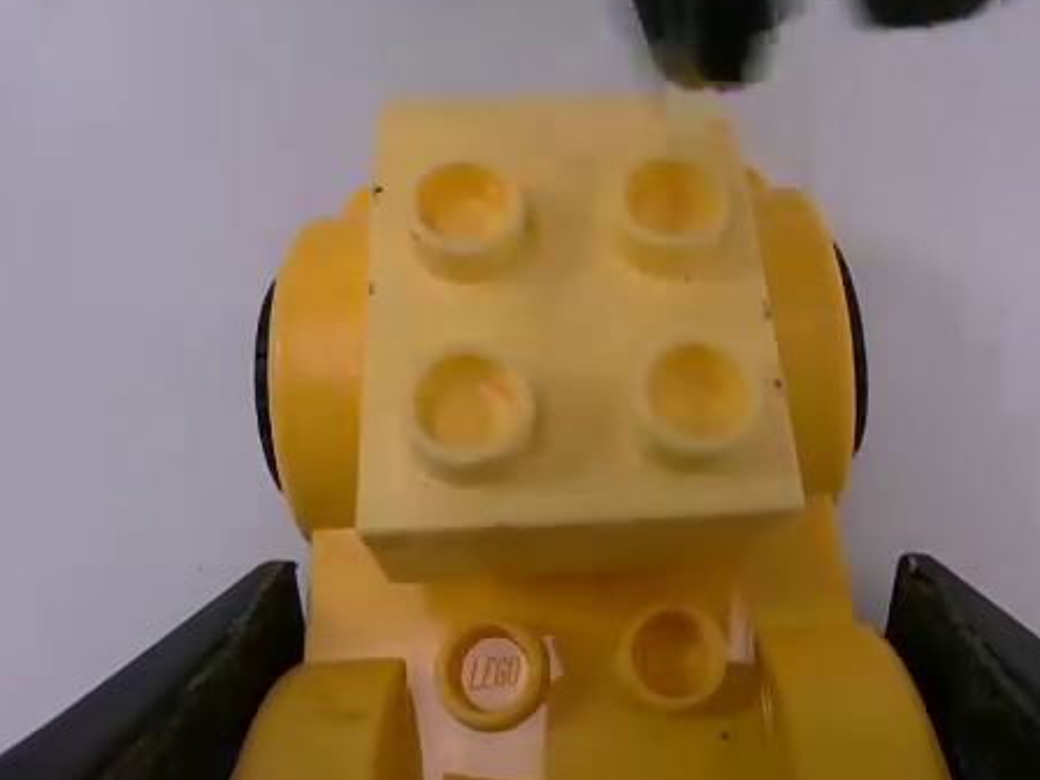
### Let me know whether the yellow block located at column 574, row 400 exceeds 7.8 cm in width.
Nope.

